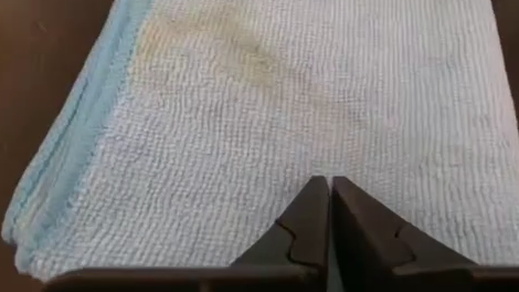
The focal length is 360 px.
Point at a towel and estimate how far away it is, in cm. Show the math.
Location: (296, 59)
Edge pixels: (66, 106), (509, 92)
Size in pixels = sqrt((509 - 66)^2 + (106 - 92)^2) = 443 px
True size: about 15.8 cm
Depth = focal length * true size / size in pixels = 360 * 15.8 / 443 = 12.8 cm
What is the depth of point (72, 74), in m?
0.132
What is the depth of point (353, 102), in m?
0.127
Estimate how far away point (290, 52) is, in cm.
13.5
